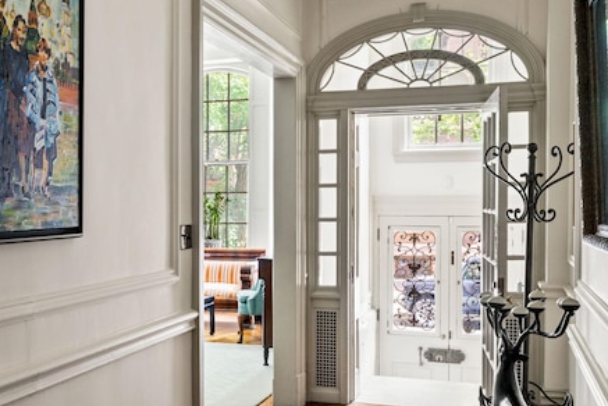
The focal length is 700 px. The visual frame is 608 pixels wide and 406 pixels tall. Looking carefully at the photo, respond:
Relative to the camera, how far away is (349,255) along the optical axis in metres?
4.92

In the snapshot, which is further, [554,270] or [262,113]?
[262,113]

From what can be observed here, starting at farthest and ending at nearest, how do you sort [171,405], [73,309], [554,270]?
[554,270] → [171,405] → [73,309]

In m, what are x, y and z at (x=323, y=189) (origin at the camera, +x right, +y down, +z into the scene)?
(0.14, -0.09, 4.97)

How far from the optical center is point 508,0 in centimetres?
457

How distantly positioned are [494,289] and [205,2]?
8.17 ft

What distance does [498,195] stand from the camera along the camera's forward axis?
4.38 metres

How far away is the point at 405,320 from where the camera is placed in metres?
8.60

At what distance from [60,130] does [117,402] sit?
1.03 meters

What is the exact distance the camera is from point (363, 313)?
25.5ft

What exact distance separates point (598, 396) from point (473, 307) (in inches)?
250

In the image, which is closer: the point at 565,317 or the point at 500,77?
the point at 565,317

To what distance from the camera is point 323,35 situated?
4889mm

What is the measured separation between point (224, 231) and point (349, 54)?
168 inches

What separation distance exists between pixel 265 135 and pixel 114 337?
6208 millimetres

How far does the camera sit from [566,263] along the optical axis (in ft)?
14.0

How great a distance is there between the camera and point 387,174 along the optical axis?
835cm

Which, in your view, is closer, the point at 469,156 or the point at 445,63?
the point at 445,63

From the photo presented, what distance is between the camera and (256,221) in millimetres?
8525

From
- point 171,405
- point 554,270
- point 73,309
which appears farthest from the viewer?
point 554,270

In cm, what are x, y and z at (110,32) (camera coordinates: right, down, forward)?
(-69, -61, 244)

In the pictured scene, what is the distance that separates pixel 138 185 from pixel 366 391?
10.7 ft

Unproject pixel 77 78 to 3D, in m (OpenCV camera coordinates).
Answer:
(-0.72, -0.40, 2.19)
